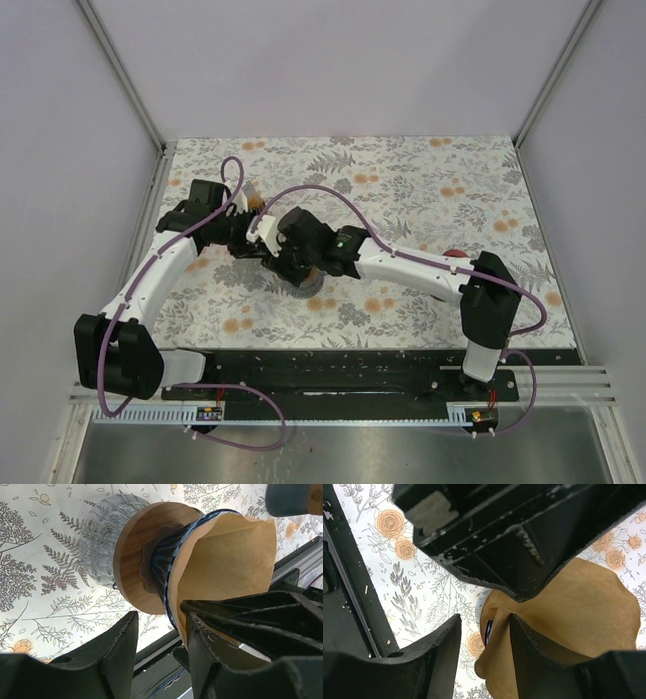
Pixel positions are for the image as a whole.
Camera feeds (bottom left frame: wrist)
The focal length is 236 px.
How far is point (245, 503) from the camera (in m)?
0.418
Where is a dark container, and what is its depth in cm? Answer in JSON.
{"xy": [308, 492], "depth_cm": 39.8}
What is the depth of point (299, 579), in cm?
67.5
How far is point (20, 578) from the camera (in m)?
0.233
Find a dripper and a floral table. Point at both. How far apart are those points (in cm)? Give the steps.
Dripper: pixel (142, 559), depth ≈ 18.1 cm
Floral table: pixel (30, 499), depth ≈ 21.9 cm
Offset across the image ≈ 12.5 cm
Depth offset = 21.9 - 18.1 = 3.8 cm
Total distance = sqrt(offset across the image^2 + depth offset^2) = sqrt(12.5^2 + 3.8^2) = 13.1 cm
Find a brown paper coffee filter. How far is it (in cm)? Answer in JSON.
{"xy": [230, 559], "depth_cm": 19.6}
